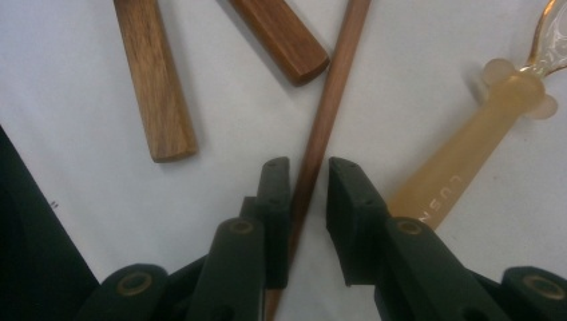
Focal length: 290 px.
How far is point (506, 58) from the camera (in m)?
0.107
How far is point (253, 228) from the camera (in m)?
0.068
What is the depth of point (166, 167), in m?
0.115
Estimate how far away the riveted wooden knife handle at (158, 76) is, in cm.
10.4
